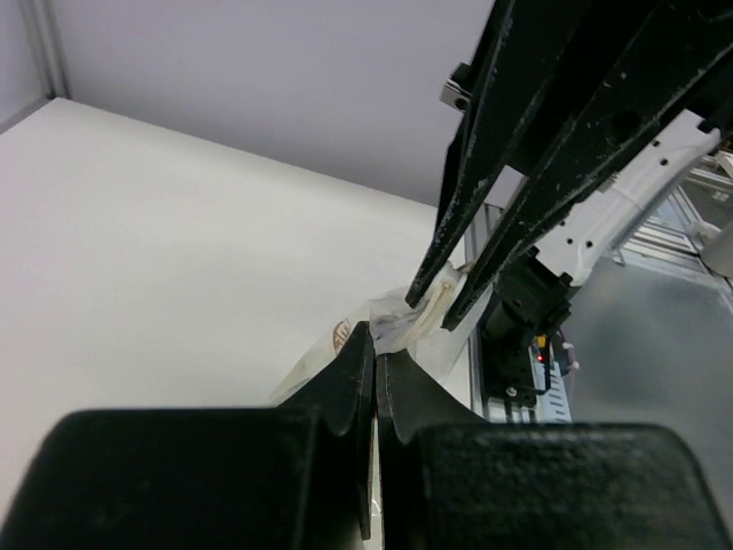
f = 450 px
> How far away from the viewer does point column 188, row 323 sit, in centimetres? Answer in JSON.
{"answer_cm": 50.1}
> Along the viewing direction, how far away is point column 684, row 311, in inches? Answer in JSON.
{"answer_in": 30.3}
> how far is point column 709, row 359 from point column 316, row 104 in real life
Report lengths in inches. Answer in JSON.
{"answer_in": 29.4}
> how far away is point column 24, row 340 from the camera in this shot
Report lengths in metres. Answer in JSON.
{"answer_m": 0.440}
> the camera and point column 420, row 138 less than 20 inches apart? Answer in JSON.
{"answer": false}
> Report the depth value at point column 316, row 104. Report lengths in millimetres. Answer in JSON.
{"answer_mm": 726}
